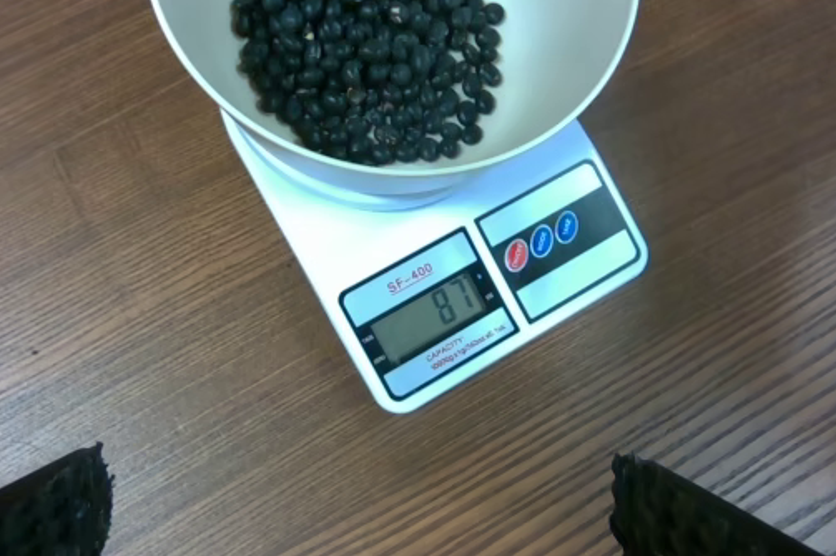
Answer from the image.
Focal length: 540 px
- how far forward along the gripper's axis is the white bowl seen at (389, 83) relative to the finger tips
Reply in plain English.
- 6.6 inches from the fingertips.
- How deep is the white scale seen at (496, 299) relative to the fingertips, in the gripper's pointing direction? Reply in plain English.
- About 6.0 inches.
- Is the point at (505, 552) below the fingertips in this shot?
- Yes.
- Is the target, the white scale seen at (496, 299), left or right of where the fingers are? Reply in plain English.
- right
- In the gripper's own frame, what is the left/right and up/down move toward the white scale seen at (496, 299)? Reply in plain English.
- The in-plane displacement from the gripper axis to the white scale seen at (496, 299) amounts to 2.2 inches to the right and 1.6 inches down.
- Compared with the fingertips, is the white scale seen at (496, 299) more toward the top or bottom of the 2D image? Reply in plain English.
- The white scale seen at (496, 299) is nearer the top of the 2D image than the fingertips.
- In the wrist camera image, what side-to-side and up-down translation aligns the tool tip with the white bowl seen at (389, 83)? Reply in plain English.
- That's 0.3 inches to the right and 2.0 inches up.
